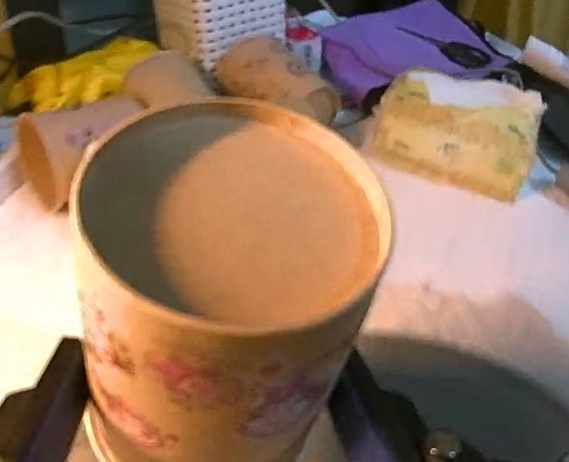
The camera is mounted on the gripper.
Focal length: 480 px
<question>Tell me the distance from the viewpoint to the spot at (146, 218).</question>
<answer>Roughly 3.1 in.</answer>
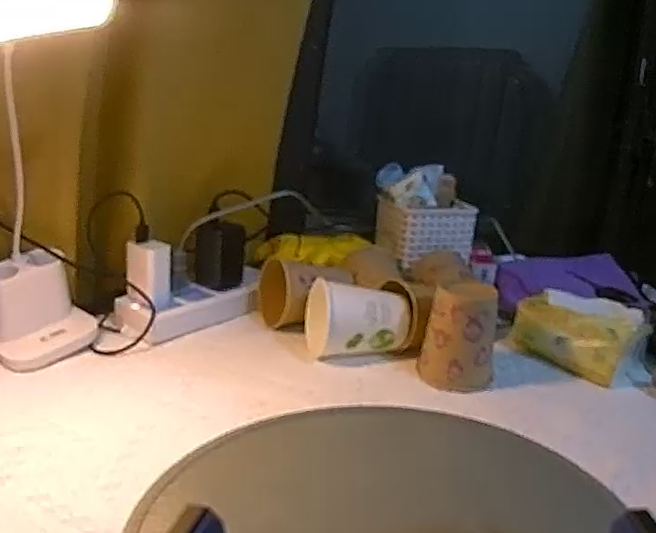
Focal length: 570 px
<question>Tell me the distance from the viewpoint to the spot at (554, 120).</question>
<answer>Roughly 44.3 in.</answer>
